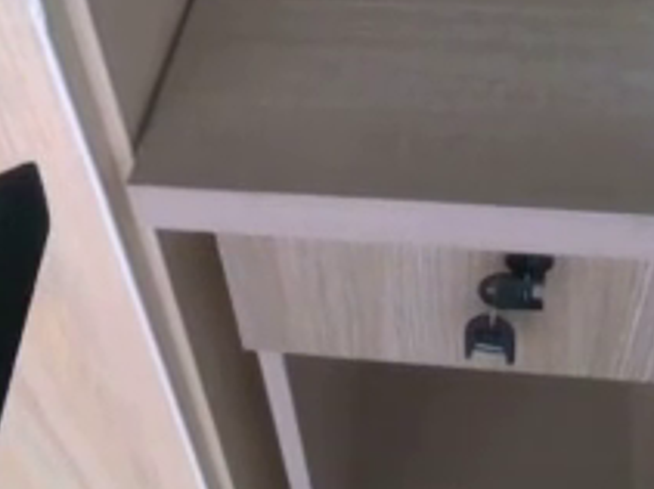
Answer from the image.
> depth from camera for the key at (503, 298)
roughly 45.7 centimetres
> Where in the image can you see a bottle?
no bottle visible
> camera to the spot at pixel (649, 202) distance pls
roughly 40.9 centimetres
